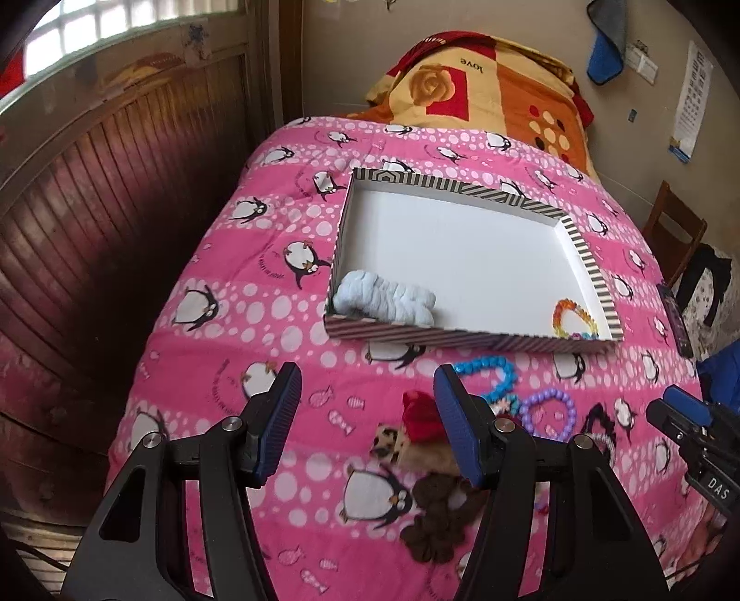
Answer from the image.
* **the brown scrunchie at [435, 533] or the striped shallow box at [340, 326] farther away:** The striped shallow box
